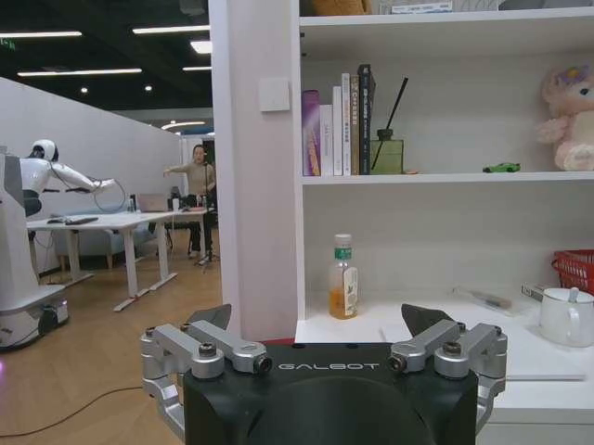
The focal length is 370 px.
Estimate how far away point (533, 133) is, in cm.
102.1
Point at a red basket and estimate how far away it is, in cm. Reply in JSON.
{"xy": [574, 264], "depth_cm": 95.2}
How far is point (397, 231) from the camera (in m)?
1.076
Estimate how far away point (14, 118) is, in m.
3.699
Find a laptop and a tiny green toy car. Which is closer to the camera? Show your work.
Laptop: pixel (147, 201), depth ~ 464.6 cm
Tiny green toy car: pixel (506, 167), depth ~ 86.5 cm
Compare the depths: 86.5 < 464.6
Closer to the camera: tiny green toy car
